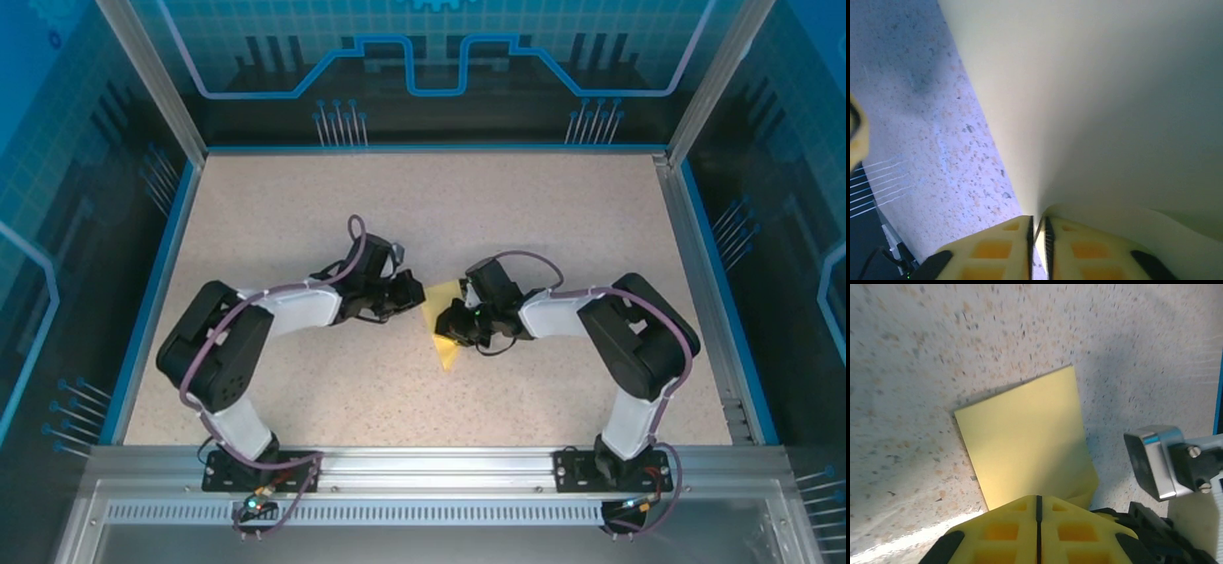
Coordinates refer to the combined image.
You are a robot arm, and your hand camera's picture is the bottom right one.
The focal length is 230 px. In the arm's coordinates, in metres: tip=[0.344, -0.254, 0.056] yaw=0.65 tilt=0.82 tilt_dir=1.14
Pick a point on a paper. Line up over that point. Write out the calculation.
Paper: at (1025, 435)
Where the gripper would land: (983, 477)
Gap right in the picture ≈ 0.030 m
Gap up in the picture ≈ 0.020 m
Picture right, in the arm's axes = (cos(yaw), sin(yaw)) = (cos(0.65), sin(0.65)) = (0.796, 0.605)
Picture up, in the arm's axes = (-sin(yaw), cos(yaw)) = (-0.605, 0.796)
Move = gap right · picture right + gap up · picture up = 0.030 · (0.796, 0.605) + 0.020 · (-0.605, 0.796) = (0.012, 0.034) m
Goal = tip + move = (0.344, -0.254) + (0.012, 0.034) = (0.356, -0.220) m
Length of the move = √(0.012² + 0.034²) = 0.036 m
Lined up before the move (within 0.02 m)? 0.036 ≥ 0.02, so no
